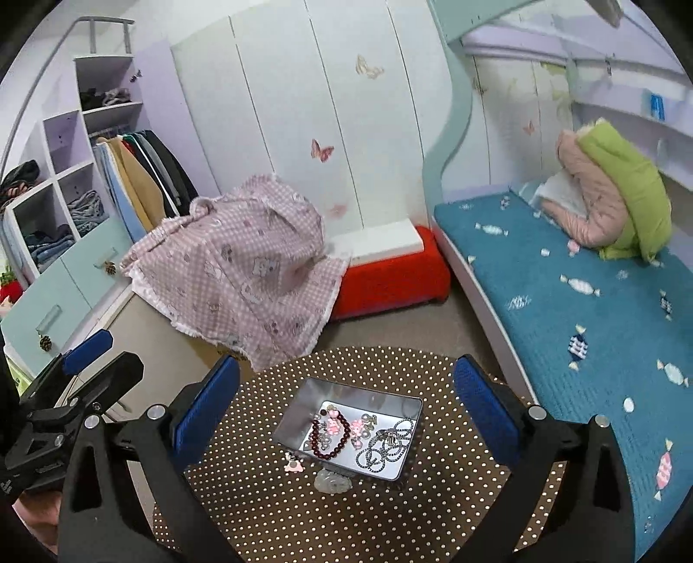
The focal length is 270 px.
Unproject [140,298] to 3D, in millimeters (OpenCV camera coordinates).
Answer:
(-808, 66, 823)

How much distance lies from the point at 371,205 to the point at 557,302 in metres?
1.061

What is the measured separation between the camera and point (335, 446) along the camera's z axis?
0.939ft

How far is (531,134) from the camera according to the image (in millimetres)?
1109

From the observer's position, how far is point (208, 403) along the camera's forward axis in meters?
0.081

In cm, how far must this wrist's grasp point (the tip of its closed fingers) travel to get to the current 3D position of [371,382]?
25.4

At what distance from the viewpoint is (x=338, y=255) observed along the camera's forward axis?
1.331m

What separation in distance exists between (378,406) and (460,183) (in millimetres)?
1388

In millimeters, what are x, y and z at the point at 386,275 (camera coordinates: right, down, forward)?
(191, -30, 1272)

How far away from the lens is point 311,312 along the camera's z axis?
3.869 ft

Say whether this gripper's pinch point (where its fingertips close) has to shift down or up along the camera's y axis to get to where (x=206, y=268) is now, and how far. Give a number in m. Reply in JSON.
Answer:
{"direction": "up", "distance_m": 0.078}

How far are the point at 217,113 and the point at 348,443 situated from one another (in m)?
1.520

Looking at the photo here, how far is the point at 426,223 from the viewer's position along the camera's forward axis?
1.490 m

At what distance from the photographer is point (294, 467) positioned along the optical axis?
26.8 centimetres

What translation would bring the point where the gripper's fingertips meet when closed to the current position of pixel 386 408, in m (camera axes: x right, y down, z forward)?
(0.047, 0.113, 0.161)

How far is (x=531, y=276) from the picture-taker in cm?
79.0

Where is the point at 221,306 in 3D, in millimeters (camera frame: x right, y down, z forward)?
(-426, 85, 843)

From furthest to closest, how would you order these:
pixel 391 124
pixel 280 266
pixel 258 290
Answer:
pixel 391 124 > pixel 280 266 > pixel 258 290

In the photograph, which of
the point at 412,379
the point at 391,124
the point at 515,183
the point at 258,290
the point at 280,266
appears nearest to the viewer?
the point at 412,379

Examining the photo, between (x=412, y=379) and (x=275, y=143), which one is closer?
(x=412, y=379)

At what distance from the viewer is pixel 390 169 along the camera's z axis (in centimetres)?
131.6

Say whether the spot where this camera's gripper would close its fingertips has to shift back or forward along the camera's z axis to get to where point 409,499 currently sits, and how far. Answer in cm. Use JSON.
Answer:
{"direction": "forward", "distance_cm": 8.2}

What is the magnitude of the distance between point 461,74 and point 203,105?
1.359m

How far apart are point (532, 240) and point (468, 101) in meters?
0.779

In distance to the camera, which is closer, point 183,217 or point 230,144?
point 183,217

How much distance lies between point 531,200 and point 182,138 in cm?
192.8

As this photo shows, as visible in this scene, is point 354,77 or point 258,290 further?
point 354,77
